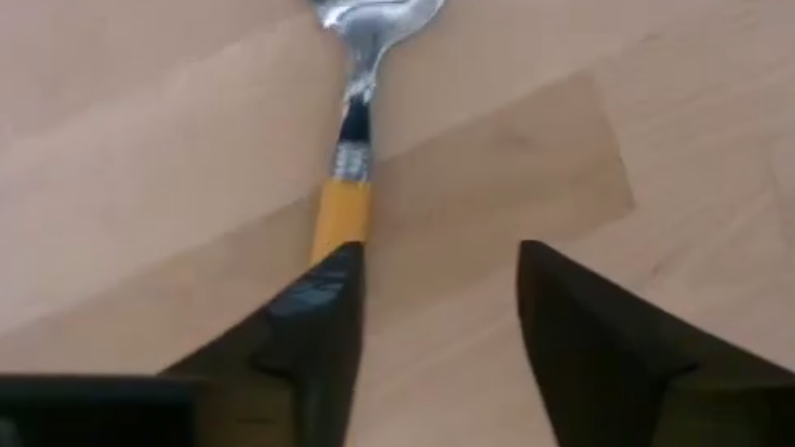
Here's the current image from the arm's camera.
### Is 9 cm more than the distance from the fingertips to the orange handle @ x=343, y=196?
Yep.

